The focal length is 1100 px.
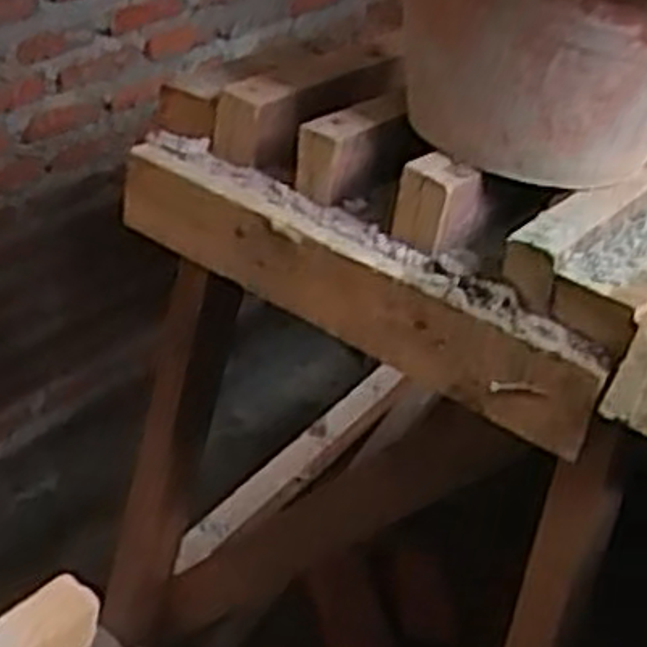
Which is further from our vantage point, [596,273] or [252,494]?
[252,494]

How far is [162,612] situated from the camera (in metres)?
1.069

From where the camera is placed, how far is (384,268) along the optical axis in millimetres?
689

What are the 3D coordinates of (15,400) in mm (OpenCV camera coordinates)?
(-589, 148, 2088)

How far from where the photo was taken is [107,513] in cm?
231.0

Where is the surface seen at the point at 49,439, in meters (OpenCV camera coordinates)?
(-0.555, 0.235, 2.217)

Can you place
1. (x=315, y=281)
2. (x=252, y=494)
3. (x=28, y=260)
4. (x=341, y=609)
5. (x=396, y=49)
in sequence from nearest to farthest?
1. (x=315, y=281)
2. (x=396, y=49)
3. (x=252, y=494)
4. (x=28, y=260)
5. (x=341, y=609)

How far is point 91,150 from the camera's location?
6.485 feet

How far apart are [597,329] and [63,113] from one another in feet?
4.739

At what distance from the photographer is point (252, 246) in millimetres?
733

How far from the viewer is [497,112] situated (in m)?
0.664

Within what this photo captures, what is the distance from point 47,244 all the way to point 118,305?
0.835 ft

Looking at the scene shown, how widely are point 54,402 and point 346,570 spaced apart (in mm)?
663

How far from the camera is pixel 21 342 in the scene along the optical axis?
2.046m

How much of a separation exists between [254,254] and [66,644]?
30.5 cm

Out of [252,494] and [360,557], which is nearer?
[252,494]

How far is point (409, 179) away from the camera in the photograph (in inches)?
27.09

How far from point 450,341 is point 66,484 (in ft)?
5.760

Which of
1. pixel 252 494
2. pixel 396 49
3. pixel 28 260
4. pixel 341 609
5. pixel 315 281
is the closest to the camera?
pixel 315 281

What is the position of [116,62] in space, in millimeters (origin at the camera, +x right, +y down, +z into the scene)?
(-374, -474, 1965)

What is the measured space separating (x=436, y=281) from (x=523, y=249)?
2.29 inches

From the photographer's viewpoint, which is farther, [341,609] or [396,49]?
[341,609]

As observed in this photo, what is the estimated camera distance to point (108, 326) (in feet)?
7.250
